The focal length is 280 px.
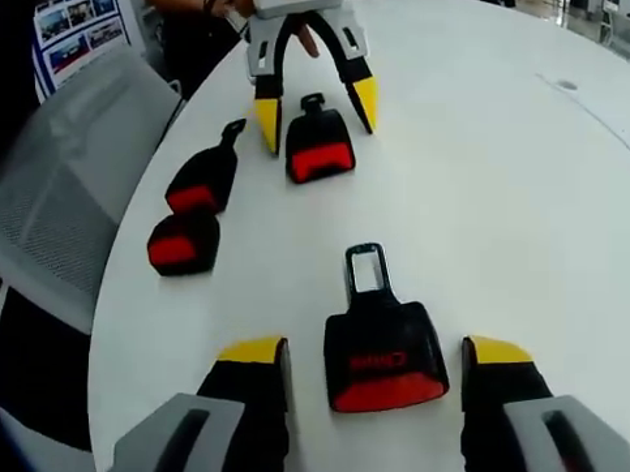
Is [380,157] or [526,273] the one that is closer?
[526,273]

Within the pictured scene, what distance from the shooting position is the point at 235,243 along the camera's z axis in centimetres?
19.8

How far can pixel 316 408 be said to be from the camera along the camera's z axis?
0.12 m

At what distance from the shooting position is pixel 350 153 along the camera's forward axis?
0.643 ft

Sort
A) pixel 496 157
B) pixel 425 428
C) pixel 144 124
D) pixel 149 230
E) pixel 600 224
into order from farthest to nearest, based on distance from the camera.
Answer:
pixel 144 124 → pixel 149 230 → pixel 496 157 → pixel 600 224 → pixel 425 428

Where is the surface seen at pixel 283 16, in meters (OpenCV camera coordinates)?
(-0.037, -0.188, 0.184)

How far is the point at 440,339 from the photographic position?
12.2 cm

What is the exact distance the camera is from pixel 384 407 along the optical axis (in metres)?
0.09

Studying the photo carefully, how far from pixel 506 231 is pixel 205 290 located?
20.4 centimetres

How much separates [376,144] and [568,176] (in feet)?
0.57

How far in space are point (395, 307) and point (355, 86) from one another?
188mm

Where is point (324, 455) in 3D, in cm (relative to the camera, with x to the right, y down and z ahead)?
(-0.1, 10.5, 10.2)

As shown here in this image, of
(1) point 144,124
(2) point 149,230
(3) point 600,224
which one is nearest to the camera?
(3) point 600,224

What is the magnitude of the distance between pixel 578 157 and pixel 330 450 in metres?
0.30

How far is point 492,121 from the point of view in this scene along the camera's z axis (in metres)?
0.21

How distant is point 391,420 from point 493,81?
1.282 feet

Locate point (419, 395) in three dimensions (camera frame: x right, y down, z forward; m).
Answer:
(0.038, 0.064, 0.091)

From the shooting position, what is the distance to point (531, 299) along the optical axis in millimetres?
116

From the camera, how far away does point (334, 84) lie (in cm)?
33.4

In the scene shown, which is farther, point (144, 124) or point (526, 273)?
point (144, 124)

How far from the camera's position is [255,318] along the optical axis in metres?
0.16

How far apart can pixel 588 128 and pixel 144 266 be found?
48.4 centimetres

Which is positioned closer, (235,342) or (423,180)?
(235,342)
